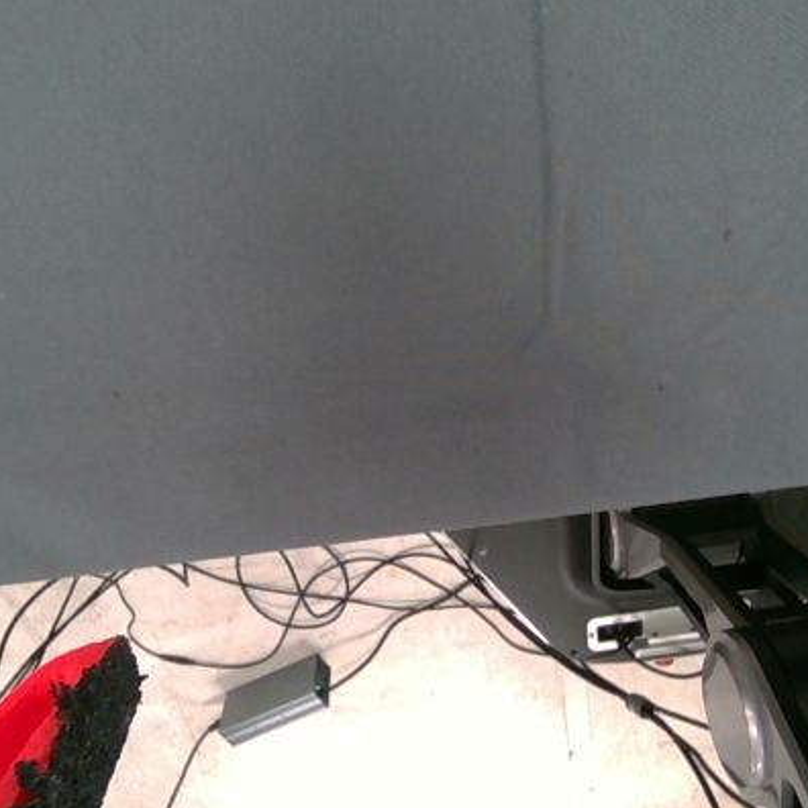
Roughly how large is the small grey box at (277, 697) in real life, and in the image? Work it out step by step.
Real span ≈ 21.6 cm
Endpoints: (221, 722), (330, 676)
Span in the image = √((330 − 221)² + (722 − 676)²) = 118 px
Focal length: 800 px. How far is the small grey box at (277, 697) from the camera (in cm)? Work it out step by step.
Depth = focal length × real span ÷ span in the image = 800 × 21.6 ÷ 118 = 146.4 cm
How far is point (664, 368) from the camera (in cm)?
22.9
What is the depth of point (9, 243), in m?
0.200
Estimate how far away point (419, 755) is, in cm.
158.3
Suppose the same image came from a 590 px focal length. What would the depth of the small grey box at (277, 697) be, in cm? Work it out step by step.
Depth = focal length × real span ÷ span in the image = 590 × 21.6 ÷ 118 = 108.0 cm
